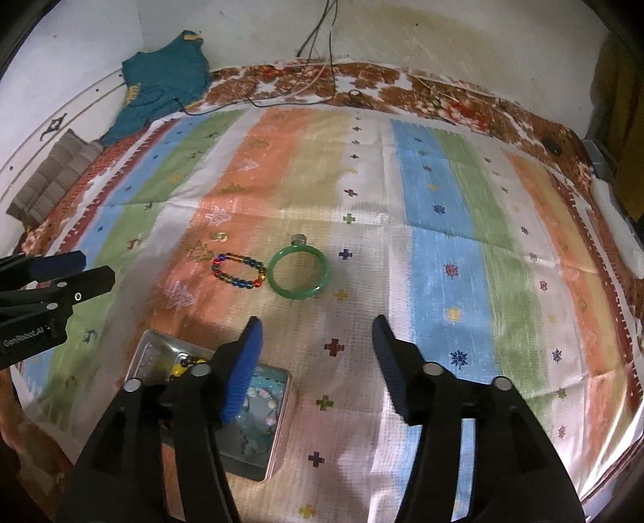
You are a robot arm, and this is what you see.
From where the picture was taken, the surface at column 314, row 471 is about 6.3 inches away.
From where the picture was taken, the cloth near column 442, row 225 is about 13.0 inches away.
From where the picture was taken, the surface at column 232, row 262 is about 11.7 inches away.
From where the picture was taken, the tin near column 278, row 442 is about 5.4 inches away.
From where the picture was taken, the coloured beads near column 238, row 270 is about 11.4 inches away.
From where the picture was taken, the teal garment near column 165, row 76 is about 23.6 inches away.
